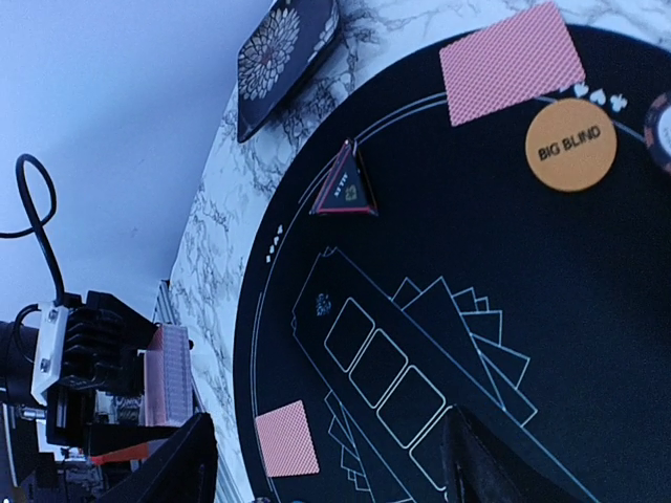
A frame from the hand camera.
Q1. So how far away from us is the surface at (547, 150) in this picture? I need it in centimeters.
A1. 15.3

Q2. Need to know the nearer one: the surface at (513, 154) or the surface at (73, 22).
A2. surface at (513, 154)

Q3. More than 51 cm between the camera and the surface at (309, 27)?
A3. no

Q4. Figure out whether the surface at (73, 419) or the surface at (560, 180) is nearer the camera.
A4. surface at (560, 180)

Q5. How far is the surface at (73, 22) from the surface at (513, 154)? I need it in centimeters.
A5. 62.7

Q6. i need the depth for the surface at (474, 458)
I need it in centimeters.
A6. 7.2

